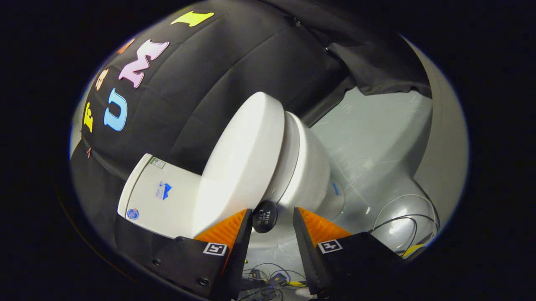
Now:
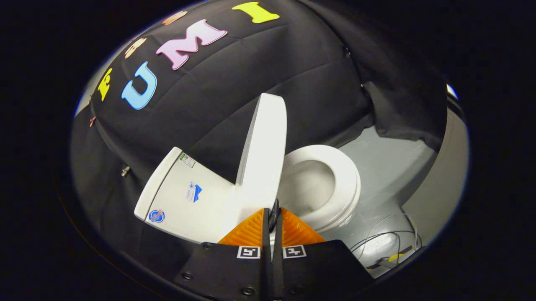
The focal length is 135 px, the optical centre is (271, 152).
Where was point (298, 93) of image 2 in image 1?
[253, 72]
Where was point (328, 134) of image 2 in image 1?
[306, 106]
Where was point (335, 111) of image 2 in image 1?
[303, 80]
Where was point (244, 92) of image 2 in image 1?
[198, 86]
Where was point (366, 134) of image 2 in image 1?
[349, 96]
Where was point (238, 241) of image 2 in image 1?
on the gripper
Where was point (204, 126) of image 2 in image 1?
[174, 129]
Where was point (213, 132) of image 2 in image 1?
[184, 132]
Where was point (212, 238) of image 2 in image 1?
[184, 232]
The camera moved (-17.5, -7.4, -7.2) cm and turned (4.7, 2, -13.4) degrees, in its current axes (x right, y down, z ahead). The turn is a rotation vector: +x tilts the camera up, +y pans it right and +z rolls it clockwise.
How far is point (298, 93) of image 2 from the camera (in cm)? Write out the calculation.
Match in image 1: (253, 72)
Lens distortion: too large to triangulate
Estimated depth ≈ 74.6 cm
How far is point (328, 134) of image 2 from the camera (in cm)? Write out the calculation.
Match in image 1: (306, 106)
Lens distortion: too large to triangulate
Estimated depth ≈ 97.6 cm
